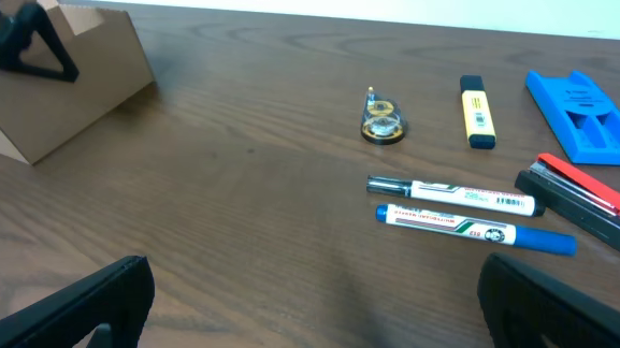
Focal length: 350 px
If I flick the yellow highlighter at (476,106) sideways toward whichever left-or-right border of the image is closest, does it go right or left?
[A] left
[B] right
B
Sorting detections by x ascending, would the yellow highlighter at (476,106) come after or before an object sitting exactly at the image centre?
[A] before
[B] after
B
